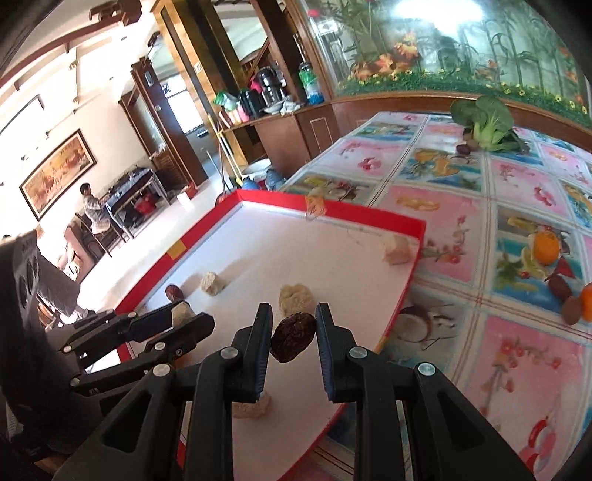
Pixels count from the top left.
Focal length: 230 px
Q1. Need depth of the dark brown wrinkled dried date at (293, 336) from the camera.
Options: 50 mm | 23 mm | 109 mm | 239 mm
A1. 109 mm

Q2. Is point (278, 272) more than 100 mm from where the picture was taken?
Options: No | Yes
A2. Yes

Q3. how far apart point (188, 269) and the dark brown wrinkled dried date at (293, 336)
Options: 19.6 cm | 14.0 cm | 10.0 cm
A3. 19.6 cm

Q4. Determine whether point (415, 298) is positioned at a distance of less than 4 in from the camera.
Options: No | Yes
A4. No

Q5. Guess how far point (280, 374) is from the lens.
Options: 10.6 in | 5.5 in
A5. 5.5 in

